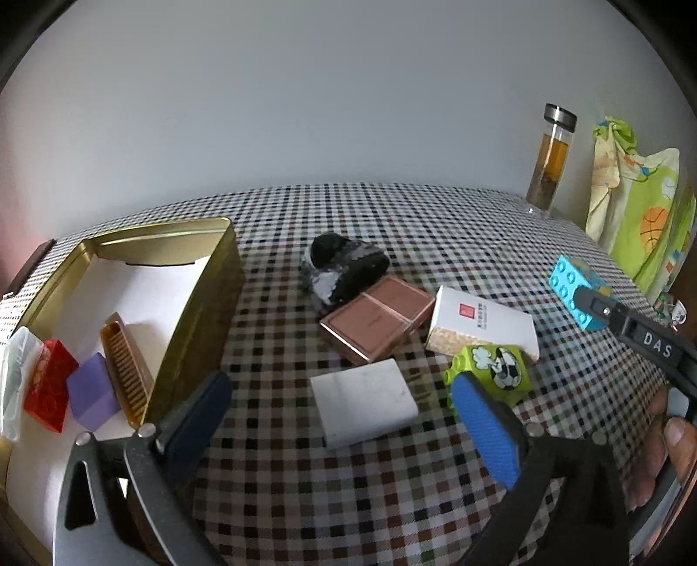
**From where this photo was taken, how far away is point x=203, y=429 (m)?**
Point x=203, y=429 sits about 0.075 m away.

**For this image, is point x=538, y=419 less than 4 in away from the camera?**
no

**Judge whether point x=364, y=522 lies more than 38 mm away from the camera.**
yes

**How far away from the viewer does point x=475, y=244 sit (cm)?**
Around 26.2 cm.

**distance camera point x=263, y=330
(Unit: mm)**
It's about 172 mm away.

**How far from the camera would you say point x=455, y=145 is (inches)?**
I'd estimate 14.1 in.

